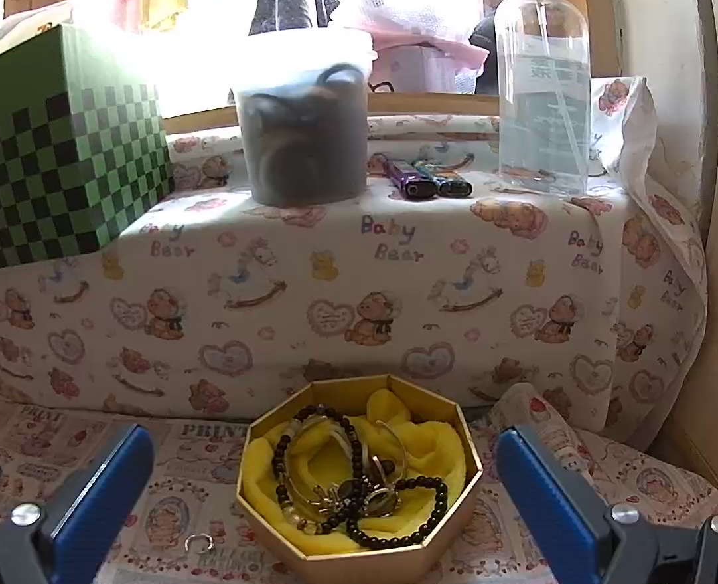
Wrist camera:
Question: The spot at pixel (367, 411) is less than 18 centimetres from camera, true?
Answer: no

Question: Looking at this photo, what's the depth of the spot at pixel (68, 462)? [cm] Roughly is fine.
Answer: 22 centimetres

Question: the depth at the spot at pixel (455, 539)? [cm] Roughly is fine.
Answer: 18 centimetres

